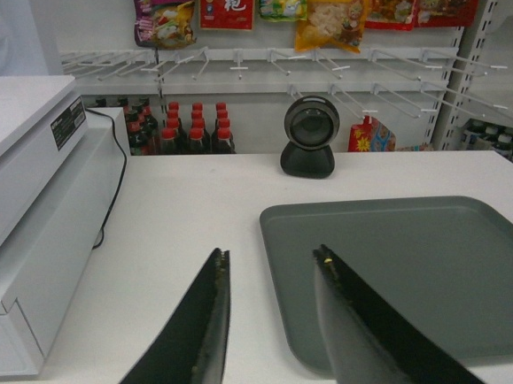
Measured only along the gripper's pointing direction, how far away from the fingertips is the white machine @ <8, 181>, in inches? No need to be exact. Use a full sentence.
Looking down the gripper's axis, the fingertips are behind the white machine @ <8, 181> by 7 in.
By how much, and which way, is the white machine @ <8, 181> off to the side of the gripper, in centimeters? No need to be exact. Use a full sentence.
With respect to the gripper tips, the lateral displacement of the white machine @ <8, 181> is 20 cm left.
